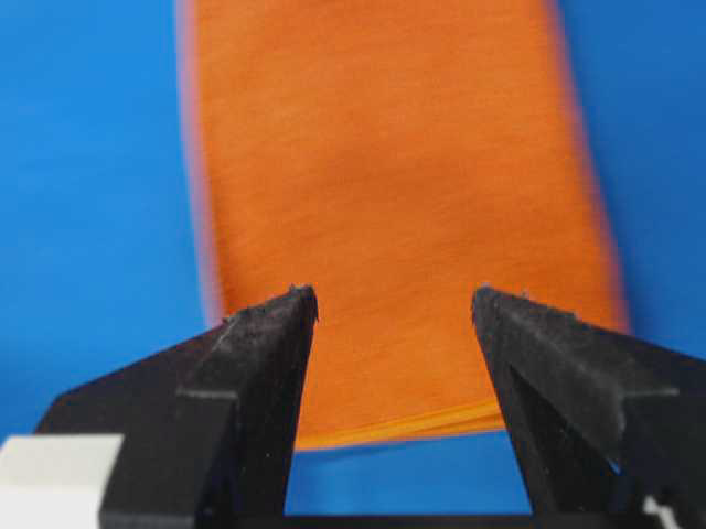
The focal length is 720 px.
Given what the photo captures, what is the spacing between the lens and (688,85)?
0.276 meters

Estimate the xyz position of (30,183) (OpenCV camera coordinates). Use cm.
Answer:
(-14.8, -4.2, 33.2)

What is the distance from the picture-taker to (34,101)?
34.5 centimetres

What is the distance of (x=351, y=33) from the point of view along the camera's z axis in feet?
1.021

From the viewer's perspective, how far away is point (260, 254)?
0.956ft

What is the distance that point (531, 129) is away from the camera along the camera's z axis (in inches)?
11.05

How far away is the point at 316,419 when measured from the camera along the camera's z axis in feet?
0.884

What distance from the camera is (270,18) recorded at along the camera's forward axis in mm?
323

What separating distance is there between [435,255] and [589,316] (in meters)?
0.060

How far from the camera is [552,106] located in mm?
283

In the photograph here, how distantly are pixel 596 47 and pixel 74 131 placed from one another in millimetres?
234

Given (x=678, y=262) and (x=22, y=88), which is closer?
(x=678, y=262)

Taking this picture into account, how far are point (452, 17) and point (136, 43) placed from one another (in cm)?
15.0

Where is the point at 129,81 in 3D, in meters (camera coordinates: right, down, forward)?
(-0.103, -0.091, 0.336)

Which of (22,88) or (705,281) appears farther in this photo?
(22,88)

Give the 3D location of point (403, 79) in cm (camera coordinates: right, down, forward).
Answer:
(2.3, -8.1, 29.8)

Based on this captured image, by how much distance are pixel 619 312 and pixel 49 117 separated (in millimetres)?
269

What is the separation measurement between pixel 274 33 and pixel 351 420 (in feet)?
0.572

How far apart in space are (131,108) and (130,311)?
0.097 metres

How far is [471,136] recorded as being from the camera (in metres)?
0.285
